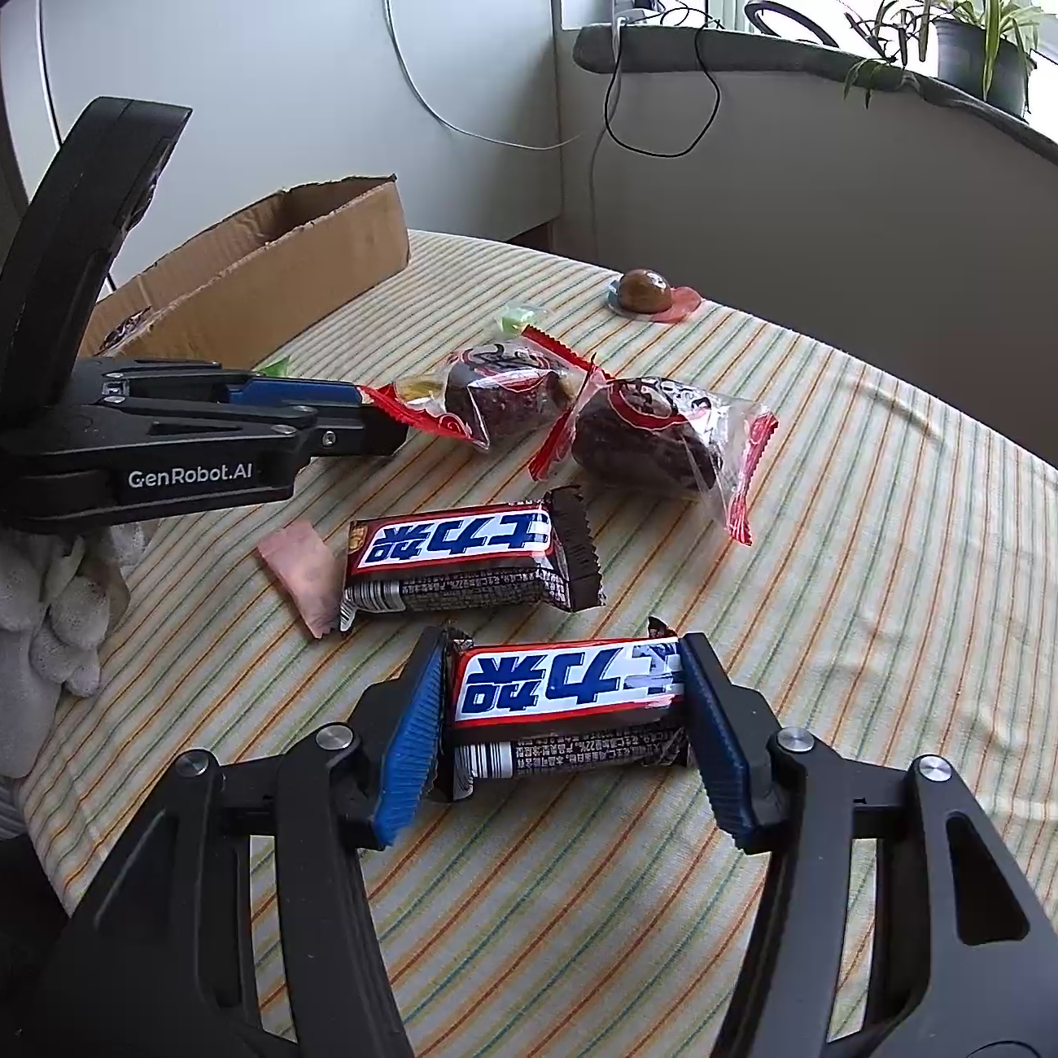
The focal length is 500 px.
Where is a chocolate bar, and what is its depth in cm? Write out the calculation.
Pixel: (504, 553)
Edge pixels: (347, 567), (594, 547)
Apparent span = sqrt((594 - 347)^2 + (567 - 547)^2) = 248 px
Real span: about 7.1 cm
Distance = focal length * real span / apparent span = 500 * 7.1 / 248 = 14.3 cm
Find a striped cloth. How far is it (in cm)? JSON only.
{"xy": [929, 589], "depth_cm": 13.6}
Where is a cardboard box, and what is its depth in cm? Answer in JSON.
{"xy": [264, 273], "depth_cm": 20.7}
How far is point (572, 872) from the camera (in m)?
0.096
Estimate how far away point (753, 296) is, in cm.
58.6
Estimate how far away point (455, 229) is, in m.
0.558
